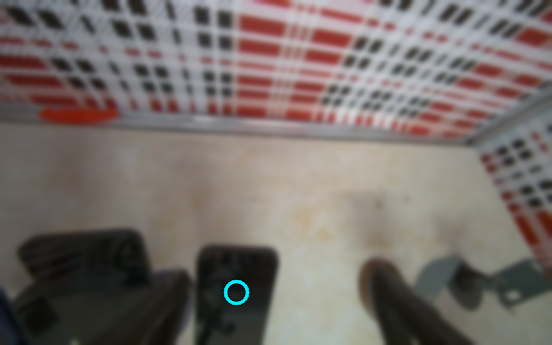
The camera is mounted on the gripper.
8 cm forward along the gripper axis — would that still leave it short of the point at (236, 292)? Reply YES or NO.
NO

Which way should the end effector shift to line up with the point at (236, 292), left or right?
left

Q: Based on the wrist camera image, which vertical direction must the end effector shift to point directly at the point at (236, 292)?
down

